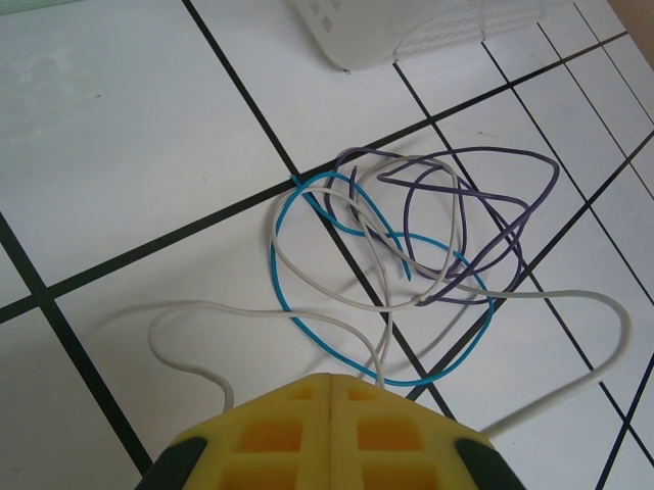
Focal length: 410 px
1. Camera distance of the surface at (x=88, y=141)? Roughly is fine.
Roughly 14cm.
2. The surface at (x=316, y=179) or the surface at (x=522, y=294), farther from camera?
The surface at (x=522, y=294).
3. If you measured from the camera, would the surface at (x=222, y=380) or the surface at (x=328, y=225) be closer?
The surface at (x=222, y=380).
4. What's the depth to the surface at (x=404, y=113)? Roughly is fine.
Roughly 22cm.
